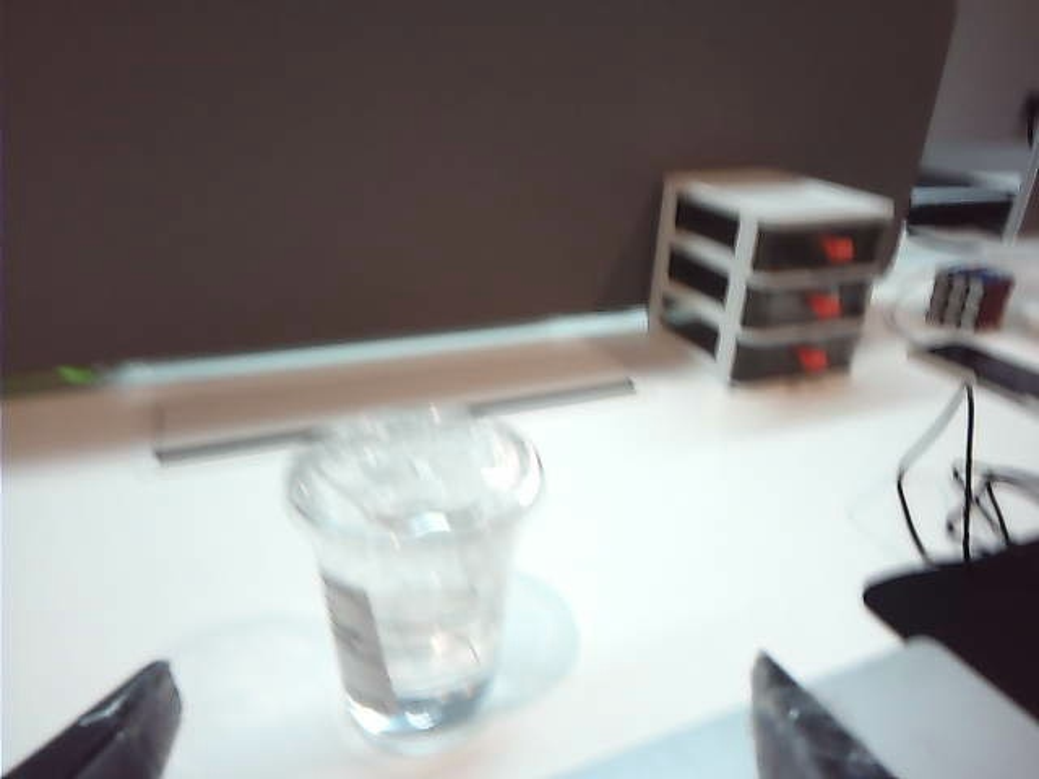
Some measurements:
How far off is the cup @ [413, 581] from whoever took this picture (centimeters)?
25.3

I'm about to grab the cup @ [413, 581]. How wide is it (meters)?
0.073

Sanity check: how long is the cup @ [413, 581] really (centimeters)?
12.6

